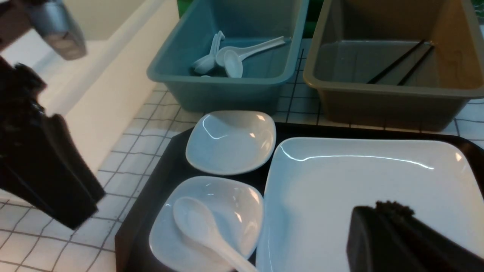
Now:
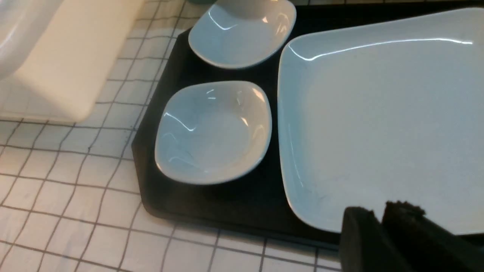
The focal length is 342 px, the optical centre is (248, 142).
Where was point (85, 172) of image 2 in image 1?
[63, 260]
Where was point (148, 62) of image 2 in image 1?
[141, 157]
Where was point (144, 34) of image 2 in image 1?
[139, 131]
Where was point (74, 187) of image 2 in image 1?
out of view
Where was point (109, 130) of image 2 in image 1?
[94, 219]
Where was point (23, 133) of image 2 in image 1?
[6, 214]
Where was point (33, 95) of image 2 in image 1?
hidden
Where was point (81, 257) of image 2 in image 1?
out of view
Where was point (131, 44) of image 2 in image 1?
[126, 139]
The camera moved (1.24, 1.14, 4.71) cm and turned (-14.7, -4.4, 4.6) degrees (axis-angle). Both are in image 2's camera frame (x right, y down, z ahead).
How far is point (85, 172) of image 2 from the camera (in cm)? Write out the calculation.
Same point in image 1: (63, 260)
Lens distortion: small
Corrected for the turn = (63, 260) rotated by (14.7, 4.4, -4.6) degrees = (110, 178)
Parallax in x = 110 - 85 = 25 px
Pixels from centre = 110 - 248 = -138 px
Depth = (focal length × move right - pixels from centre × move ahead) / parallax = (342 × 1.24 - (-138) × 4.71) / 25 = (424.08 - (-649.98)) / 25 = 1074.06 / 25 = 43.0 cm
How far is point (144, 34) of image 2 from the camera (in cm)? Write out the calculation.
Same point in image 1: (139, 131)
Lens distortion: small
Corrected for the turn = (139, 131) rotated by (14.7, 4.4, -4.6) degrees = (160, 50)
Parallax in x = 160 - 144 = 16 px
Pixels from centre = 160 - 248 = -88 px
Depth = (focal length × move right - pixels from centre × move ahead) / parallax = (342 × 1.24 - (-88) × 4.71) / 16 = (424.08 - (-414.48)) / 16 = 838.56 / 16 = 52.4 cm
